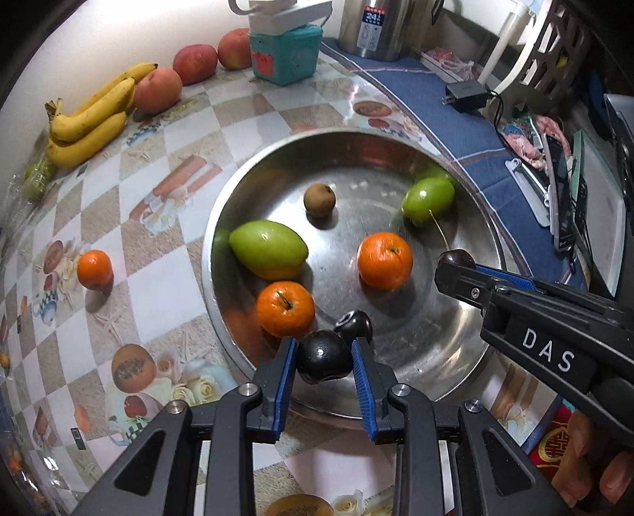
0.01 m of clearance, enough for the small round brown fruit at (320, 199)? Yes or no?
No.
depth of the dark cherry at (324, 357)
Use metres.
0.108
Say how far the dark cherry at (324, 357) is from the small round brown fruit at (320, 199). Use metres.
0.117
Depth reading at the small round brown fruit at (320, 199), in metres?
0.176
